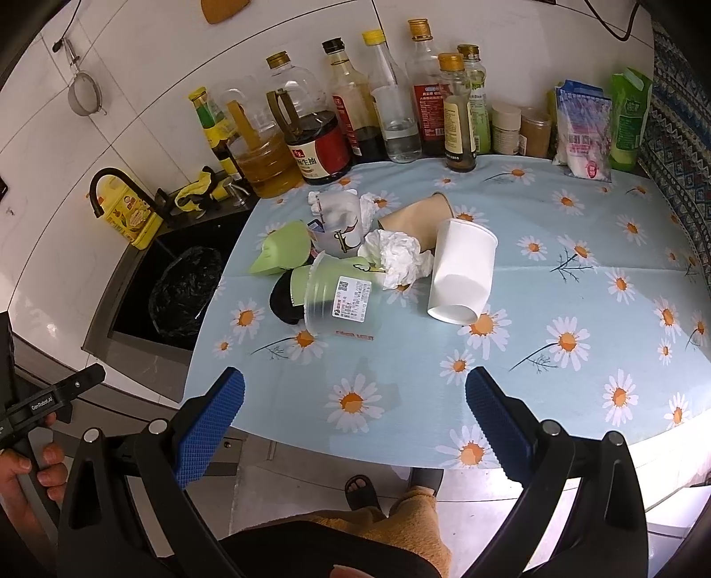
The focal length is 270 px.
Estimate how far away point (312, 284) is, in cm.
25.1
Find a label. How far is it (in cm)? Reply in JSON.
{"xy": [342, 296], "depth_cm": 24.8}
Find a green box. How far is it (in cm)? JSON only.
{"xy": [282, 249], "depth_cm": 37.3}
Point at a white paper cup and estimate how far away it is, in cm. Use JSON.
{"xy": [462, 271], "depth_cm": 24.6}
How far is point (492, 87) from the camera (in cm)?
32.0
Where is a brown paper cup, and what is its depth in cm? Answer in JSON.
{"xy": [418, 220], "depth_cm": 30.3}
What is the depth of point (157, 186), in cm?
64.6
